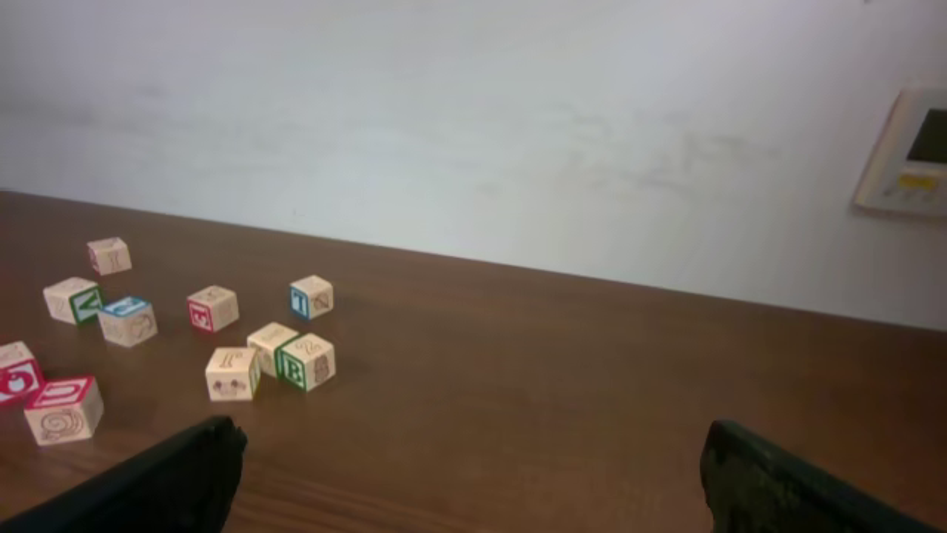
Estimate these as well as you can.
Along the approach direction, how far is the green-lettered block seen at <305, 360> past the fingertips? About 23.9 centimetres.
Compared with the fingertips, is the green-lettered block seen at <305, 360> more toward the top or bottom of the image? The green-lettered block seen at <305, 360> is nearer the top of the image than the fingertips.
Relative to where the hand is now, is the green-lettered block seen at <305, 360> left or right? That's left.
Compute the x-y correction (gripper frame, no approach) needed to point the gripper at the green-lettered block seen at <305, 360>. It's 13.0 centimetres left and 15.4 centimetres down.
